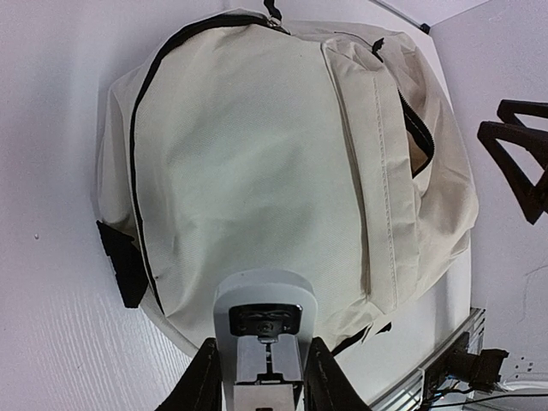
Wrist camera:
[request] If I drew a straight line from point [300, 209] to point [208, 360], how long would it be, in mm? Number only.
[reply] 133
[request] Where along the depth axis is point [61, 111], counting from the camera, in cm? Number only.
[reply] 20.2
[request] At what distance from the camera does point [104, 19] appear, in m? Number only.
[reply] 0.222
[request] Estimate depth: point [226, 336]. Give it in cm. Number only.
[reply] 8.2
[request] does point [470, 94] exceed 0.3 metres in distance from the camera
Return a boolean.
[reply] True
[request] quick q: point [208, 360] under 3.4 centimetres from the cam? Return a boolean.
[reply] False
